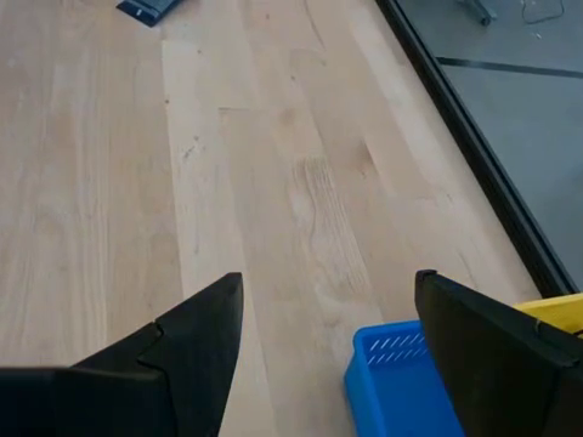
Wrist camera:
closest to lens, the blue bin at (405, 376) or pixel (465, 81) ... the blue bin at (405, 376)
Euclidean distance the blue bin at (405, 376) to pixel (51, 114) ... 0.339 metres
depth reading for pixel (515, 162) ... 1.836 metres
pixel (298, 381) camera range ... 0.251 metres
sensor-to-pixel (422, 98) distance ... 0.454 metres
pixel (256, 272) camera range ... 0.286 metres
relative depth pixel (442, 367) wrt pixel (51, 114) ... -0.227 metres
